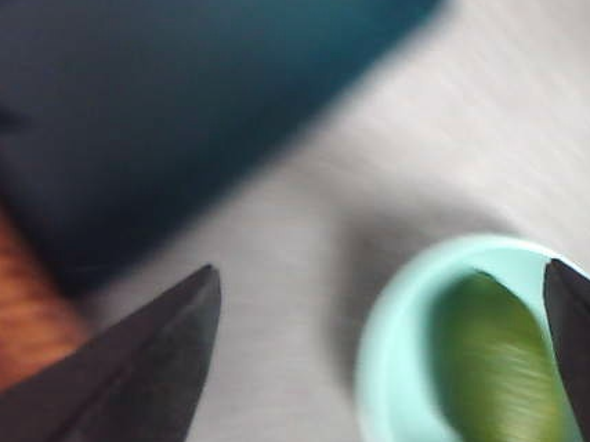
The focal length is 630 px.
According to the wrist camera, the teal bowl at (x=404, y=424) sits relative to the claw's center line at 16 cm down.
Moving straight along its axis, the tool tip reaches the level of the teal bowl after 13 cm.
